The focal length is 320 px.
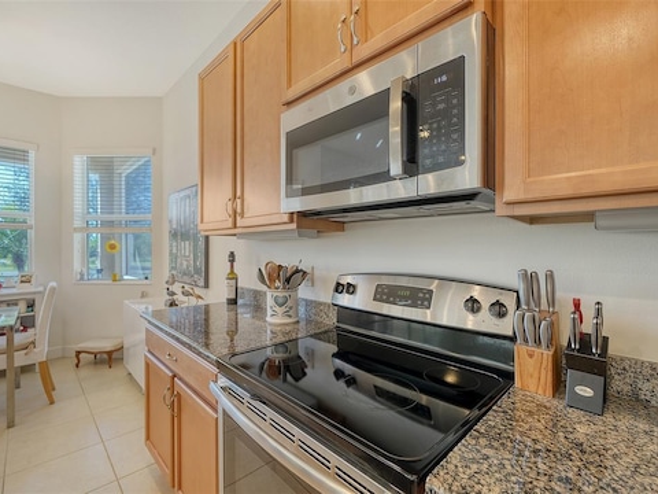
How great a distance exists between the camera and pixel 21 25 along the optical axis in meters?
2.46

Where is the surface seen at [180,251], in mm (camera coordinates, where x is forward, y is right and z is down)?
(3169, -1451, 47)

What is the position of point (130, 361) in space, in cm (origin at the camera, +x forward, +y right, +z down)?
(294, -179, 104)

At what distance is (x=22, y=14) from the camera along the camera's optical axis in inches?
92.2

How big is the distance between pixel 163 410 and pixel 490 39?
6.44ft

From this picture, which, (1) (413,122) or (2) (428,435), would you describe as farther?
(1) (413,122)

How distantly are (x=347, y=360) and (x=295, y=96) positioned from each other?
1002 mm

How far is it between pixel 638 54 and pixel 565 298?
23.3 inches

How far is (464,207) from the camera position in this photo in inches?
38.8

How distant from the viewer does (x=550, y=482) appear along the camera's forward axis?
502mm

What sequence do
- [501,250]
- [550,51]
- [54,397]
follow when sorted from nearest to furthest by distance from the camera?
[550,51] → [501,250] → [54,397]

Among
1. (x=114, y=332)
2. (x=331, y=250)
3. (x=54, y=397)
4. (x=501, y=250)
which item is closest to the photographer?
(x=501, y=250)

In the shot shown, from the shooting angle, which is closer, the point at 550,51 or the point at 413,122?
the point at 550,51

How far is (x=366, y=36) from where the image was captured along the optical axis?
100 centimetres

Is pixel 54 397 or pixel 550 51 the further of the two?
pixel 54 397

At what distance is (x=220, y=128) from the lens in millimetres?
1781

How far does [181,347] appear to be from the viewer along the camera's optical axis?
1.39m

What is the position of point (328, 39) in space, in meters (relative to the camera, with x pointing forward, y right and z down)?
(1.14, 0.00, -0.73)

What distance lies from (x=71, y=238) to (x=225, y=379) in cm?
371

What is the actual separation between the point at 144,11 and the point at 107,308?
3.01 m

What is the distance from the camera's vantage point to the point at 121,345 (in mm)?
3460

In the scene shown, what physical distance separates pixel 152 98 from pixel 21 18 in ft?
4.43

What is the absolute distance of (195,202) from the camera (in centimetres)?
284
